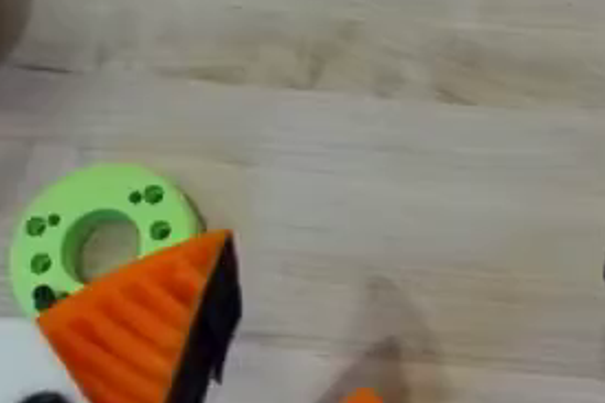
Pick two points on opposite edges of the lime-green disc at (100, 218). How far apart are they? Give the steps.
Actual span ≈ 8.5 cm
Opposite edges: (9, 262), (174, 184)
Apparent span = √((174 − 9)² + (262 − 184)²) = 183 px
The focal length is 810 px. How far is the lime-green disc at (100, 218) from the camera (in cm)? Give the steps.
Depth = focal length × actual span ÷ apparent span = 810 × 8.5 ÷ 183 = 37.6 cm
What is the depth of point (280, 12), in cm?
44.9
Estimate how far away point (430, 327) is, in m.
0.392
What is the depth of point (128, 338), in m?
0.142
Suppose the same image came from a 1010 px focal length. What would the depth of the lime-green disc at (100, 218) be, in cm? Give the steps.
Depth = focal length × actual span ÷ apparent span = 1010 × 8.5 ÷ 183 = 46.9 cm
